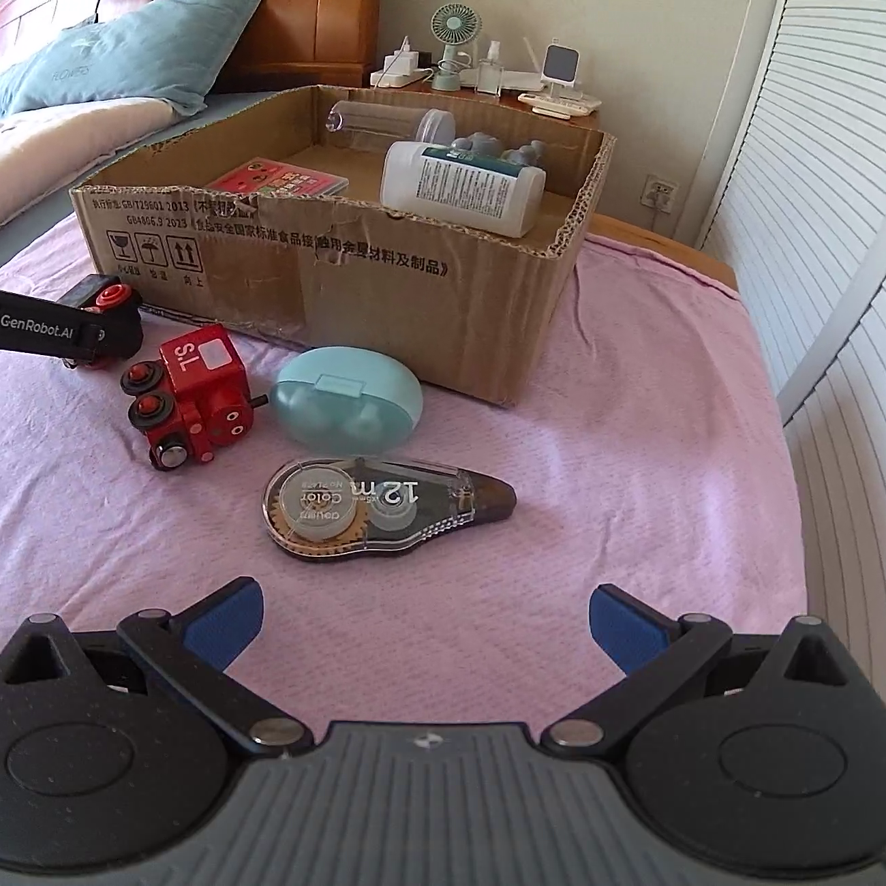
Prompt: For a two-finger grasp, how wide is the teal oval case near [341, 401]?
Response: 5.8 centimetres

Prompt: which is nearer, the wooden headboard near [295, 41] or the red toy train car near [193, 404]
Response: The red toy train car

